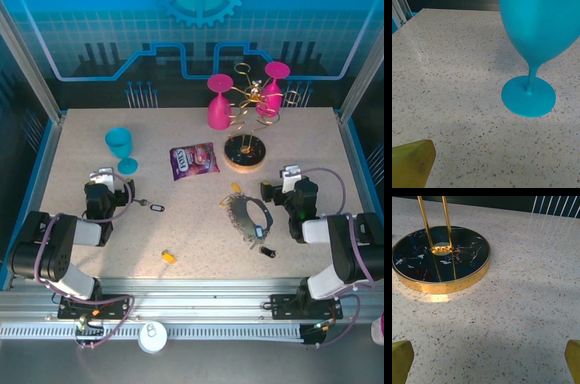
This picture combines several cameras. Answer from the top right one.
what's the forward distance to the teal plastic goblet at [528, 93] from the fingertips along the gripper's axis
12.1 cm.
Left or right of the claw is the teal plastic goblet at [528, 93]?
Right.
